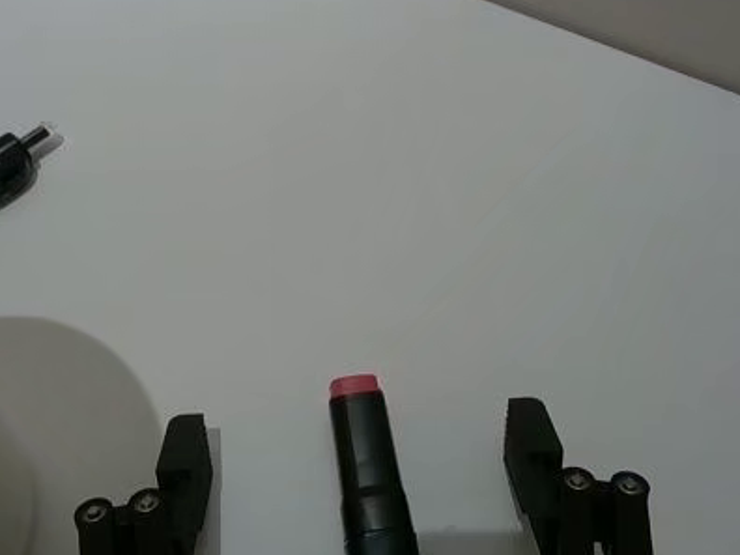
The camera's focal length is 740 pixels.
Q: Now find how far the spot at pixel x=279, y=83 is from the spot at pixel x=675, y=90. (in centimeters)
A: 13.6cm.
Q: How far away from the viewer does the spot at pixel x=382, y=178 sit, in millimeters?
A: 234mm.
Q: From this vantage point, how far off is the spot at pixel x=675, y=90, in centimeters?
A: 25.2cm.
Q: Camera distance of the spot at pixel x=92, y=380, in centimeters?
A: 20.0cm.
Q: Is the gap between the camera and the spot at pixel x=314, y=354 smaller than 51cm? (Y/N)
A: Y.
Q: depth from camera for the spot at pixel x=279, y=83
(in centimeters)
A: 24.8cm.
